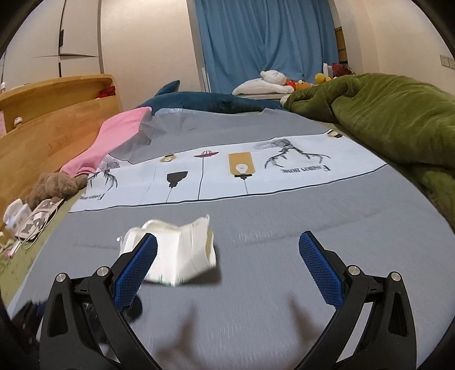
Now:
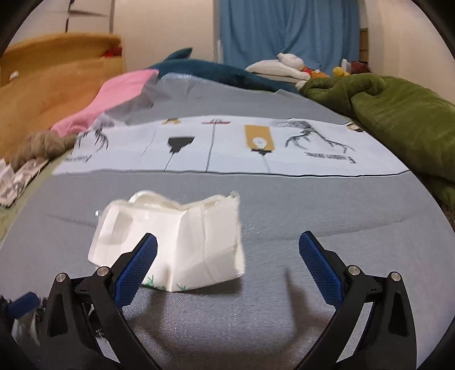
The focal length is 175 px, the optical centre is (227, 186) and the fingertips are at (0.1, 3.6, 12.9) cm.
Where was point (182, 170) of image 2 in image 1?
[179, 201]
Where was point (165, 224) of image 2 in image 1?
[168, 241]
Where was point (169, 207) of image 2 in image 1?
[170, 229]
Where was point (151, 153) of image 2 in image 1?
[154, 188]
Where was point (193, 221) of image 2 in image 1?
[185, 236]
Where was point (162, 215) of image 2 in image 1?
[166, 235]
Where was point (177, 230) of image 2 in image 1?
[176, 245]
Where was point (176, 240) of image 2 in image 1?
[176, 253]
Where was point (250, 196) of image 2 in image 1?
[232, 215]
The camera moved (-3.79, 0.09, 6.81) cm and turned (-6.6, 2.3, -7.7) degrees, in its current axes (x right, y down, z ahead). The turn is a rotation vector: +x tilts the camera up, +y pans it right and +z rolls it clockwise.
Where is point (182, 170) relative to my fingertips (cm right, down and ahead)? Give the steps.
Match in image 1: (179, 201)
Lens distortion: small
Corrected for the turn = (179, 201) rotated by (6.6, -2.3, 7.7) degrees = (171, 174)
Parallax in x = 171 - 182 = -11 px
Pixels from centre = 171 - 227 = -56 px
Depth = (focal length · move right - pixels from centre · move ahead) / parallax = (175 · (-3.79) - (-56) · 6.81) / (-11) = (-663.25 - (-381.36)) / (-11) = -281.89 / (-11) = 25.6 cm
Right of the camera ≈ -6.8 cm
Down from the camera ≈ -2.5 cm
From the fingertips = (right, down, depth) - fingertips = (-6.8, -2.5, 25.6) - (0.1, 3.6, 12.9) = (-6.9, -6.1, 12.7) cm
If I closed now, would that point be between the fingertips? no
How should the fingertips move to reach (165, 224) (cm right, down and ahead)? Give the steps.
Match in image 1: (168, 241)
Lens distortion: too large to triangulate
Depth ≈ 15.9 cm
Right of the camera ≈ -6.0 cm
Down from the camera ≈ 3.7 cm
From the fingertips = (right, down, depth) - fingertips = (-6.0, 3.7, 15.9) - (0.1, 3.6, 12.9) = (-6.1, 0.1, 3.0) cm
If I closed now, would that point be between the fingertips? no
